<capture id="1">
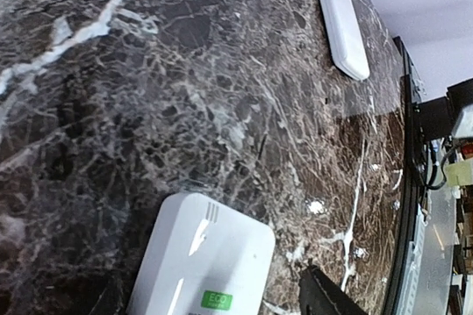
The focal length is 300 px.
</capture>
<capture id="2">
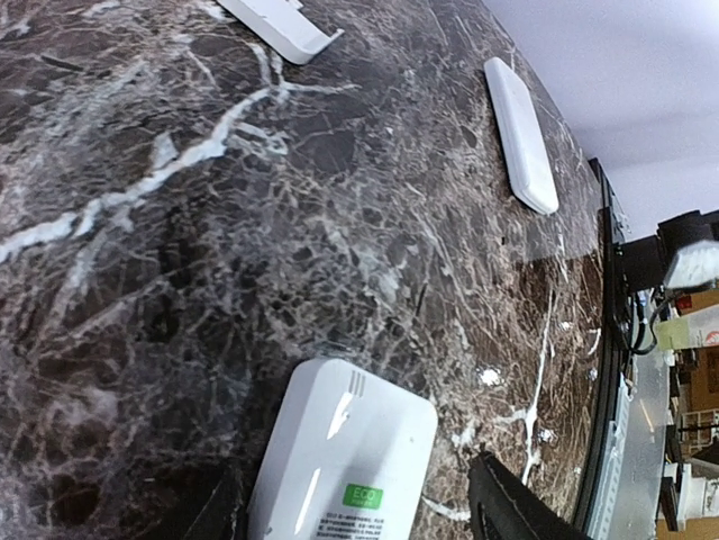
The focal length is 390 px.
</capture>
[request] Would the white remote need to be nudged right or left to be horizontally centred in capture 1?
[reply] left
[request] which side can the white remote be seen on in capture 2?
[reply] right
